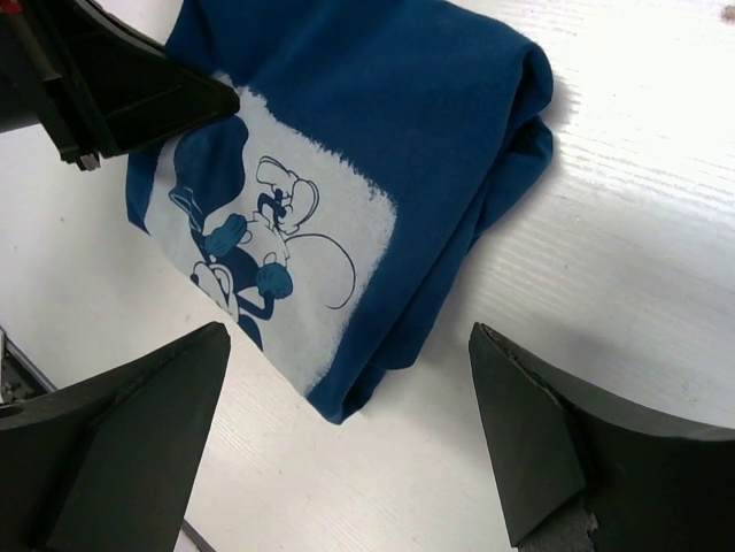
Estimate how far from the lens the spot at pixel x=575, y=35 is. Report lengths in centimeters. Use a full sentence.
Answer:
The z-distance from the camera to the spot at pixel x=575, y=35 is 19.4 cm.
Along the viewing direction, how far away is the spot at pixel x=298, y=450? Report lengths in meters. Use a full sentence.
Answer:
From where the picture was taken, the spot at pixel x=298, y=450 is about 0.329 m away.
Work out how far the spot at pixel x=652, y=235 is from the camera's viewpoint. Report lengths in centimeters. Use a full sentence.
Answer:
In this image, the depth of the spot at pixel x=652, y=235 is roughly 19.3 cm.
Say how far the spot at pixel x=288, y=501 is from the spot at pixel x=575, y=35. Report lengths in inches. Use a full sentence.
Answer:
The actual distance between the spot at pixel x=288, y=501 and the spot at pixel x=575, y=35 is close to 13.8 in.
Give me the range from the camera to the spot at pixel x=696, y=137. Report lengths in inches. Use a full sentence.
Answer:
The spot at pixel x=696, y=137 sits 7.1 in from the camera.
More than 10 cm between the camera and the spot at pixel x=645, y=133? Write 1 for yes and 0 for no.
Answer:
1
